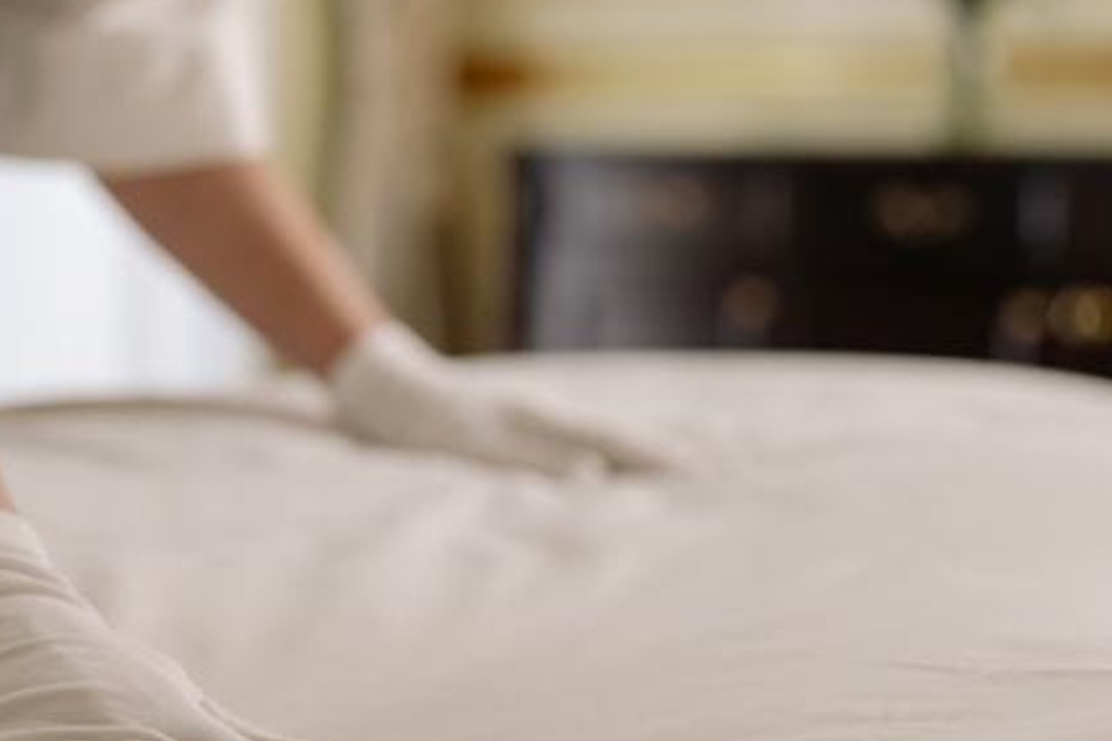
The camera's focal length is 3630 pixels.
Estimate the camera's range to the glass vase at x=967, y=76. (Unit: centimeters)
434.8 cm

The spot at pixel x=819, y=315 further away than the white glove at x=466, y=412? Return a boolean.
True

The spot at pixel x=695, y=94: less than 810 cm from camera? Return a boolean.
True

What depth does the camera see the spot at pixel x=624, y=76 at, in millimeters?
5009 mm

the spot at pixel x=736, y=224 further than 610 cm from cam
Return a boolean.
False

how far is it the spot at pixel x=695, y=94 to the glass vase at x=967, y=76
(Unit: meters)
0.632 m

